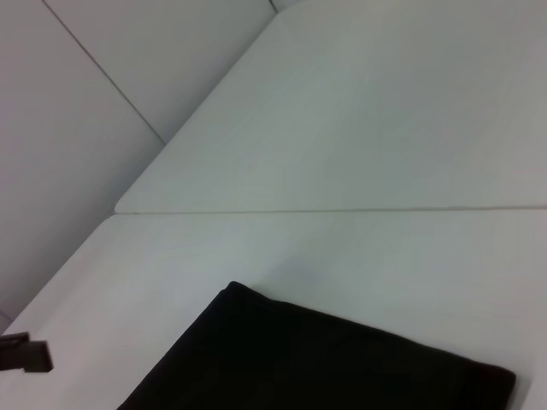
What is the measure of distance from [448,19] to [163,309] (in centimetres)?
49.3

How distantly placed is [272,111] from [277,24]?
14.75 inches

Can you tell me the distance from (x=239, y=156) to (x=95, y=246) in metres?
0.26

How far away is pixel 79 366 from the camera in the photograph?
0.56 metres

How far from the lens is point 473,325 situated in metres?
0.33

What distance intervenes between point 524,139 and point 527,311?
0.17m

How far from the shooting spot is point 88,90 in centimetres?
87.2

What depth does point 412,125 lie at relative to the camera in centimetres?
53.4

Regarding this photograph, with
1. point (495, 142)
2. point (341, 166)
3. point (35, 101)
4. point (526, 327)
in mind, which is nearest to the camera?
point (526, 327)

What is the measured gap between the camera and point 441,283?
371 mm

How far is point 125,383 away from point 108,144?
517 millimetres

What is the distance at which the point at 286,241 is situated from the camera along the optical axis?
1.679 ft

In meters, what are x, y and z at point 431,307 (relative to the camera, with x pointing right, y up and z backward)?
(0.106, -0.071, -0.362)

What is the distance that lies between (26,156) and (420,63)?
60.8 cm

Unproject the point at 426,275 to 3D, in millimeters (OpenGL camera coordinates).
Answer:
(109, -51, -385)

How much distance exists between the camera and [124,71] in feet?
2.98

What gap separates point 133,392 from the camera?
0.47 m

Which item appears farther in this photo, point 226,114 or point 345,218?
point 226,114

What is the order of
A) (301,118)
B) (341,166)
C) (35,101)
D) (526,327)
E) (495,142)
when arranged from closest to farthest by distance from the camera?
(526,327), (495,142), (341,166), (301,118), (35,101)

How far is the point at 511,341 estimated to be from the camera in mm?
313

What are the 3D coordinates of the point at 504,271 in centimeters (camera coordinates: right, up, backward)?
(15.1, -4.4, -35.0)

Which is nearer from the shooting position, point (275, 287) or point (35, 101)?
point (275, 287)

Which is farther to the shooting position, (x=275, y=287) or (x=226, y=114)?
(x=226, y=114)
